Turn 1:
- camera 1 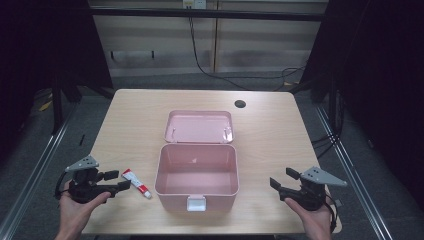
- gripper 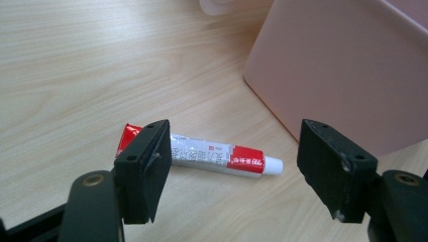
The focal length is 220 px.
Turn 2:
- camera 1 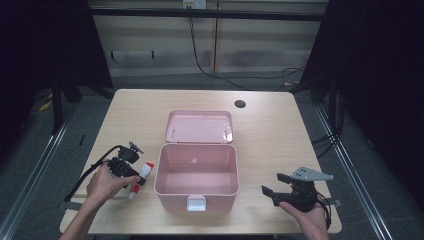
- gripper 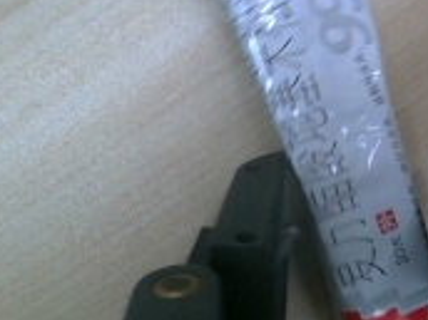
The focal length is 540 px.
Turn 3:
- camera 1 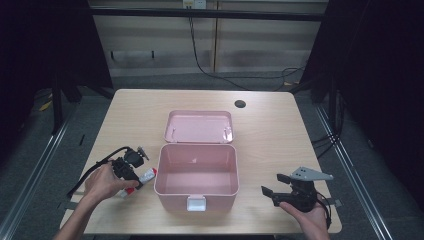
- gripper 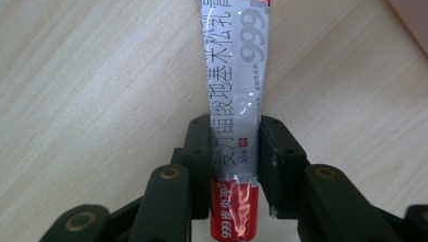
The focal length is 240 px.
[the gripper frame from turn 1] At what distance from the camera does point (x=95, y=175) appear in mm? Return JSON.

{"answer_mm": 70}

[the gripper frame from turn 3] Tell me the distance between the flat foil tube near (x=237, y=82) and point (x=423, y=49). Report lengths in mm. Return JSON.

{"answer_mm": 95}

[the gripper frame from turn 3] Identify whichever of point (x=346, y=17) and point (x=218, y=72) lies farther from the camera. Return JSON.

{"answer": "point (x=346, y=17)"}

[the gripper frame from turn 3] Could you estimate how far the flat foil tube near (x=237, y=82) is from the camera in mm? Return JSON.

{"answer_mm": 85}

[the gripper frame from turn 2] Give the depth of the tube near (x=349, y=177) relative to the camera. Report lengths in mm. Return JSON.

{"answer_mm": 86}

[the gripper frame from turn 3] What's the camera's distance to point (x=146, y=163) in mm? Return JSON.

{"answer_mm": 112}

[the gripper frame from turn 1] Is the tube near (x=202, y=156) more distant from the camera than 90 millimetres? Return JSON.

{"answer": true}

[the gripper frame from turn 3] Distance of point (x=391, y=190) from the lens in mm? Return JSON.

{"answer_mm": 125}

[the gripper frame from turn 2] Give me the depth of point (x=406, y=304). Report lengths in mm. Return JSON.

{"answer_mm": 87}

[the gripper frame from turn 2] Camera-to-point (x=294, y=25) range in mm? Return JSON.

{"answer_mm": 85}

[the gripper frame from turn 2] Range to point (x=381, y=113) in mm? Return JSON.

{"answer_mm": 84}

